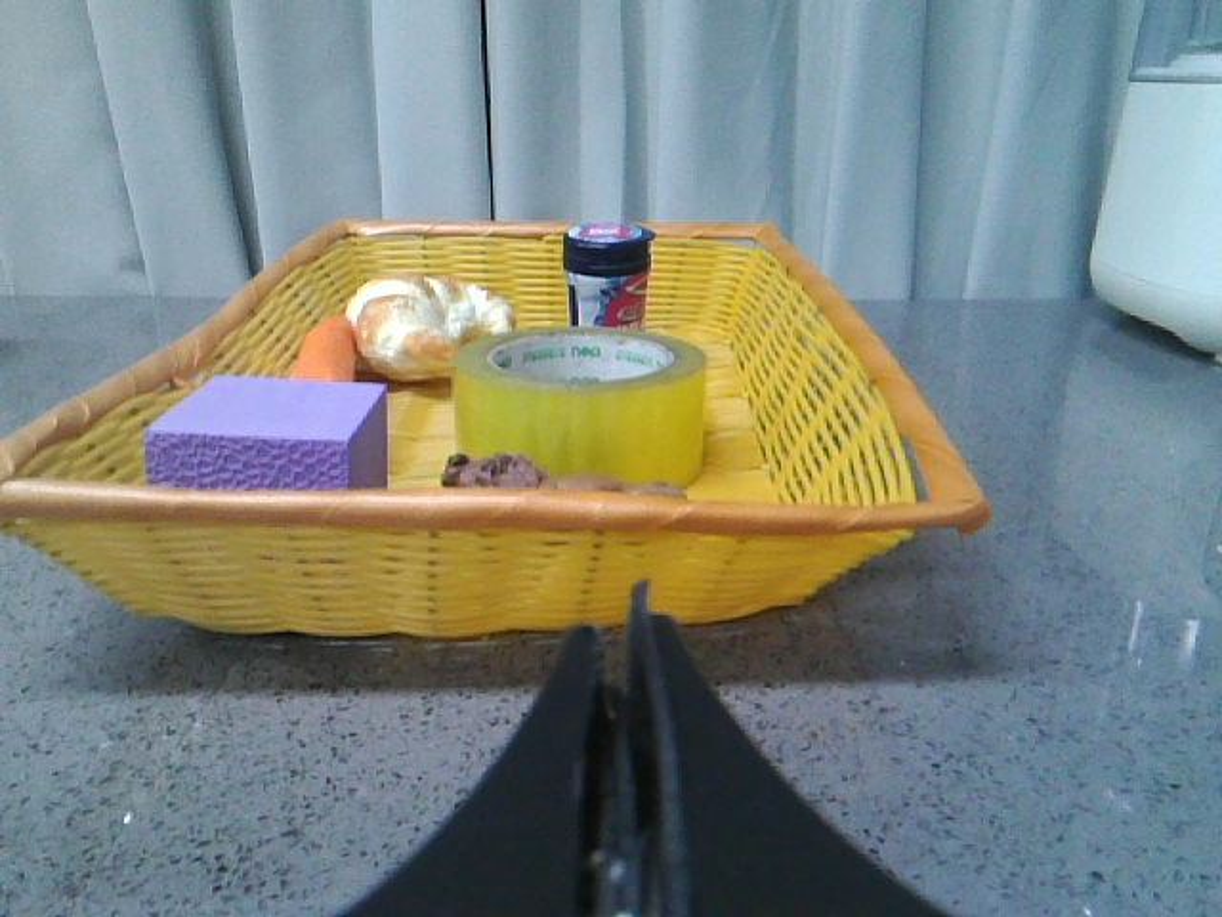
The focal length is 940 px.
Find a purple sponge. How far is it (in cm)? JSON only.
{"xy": [249, 430], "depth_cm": 28.5}
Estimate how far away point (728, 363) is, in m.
0.551
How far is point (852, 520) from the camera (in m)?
0.253
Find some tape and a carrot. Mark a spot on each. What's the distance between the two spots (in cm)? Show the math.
Tape: pixel (583, 400), depth ≈ 36.1 cm
Carrot: pixel (329, 344), depth ≈ 45.9 cm
Gap in the image plane ≈ 13.0 cm
Depth gap = 45.9 − 36.1 = 9.8 cm
Straight-line distance = √(gap in the image plane² + depth gap²) = √(13.0² + 9.8²) = 16.3 cm
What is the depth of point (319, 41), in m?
0.707
